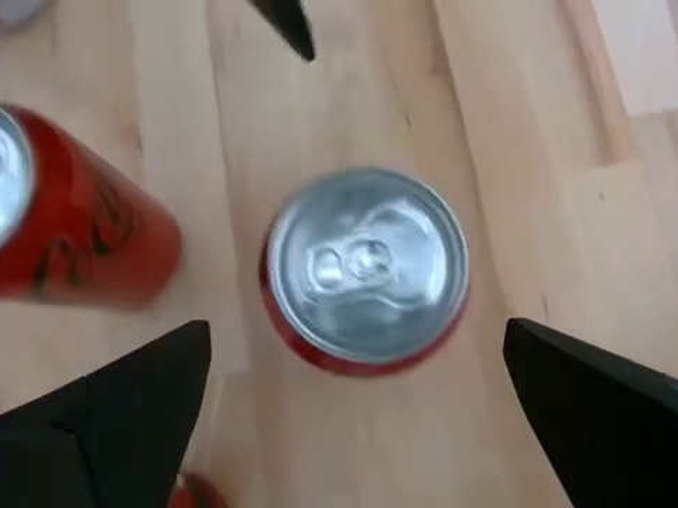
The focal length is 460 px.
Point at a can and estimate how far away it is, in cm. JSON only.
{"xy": [10, 219], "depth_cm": 13.0}
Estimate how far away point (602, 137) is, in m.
0.257
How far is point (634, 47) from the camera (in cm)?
26.6
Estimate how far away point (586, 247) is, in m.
0.246
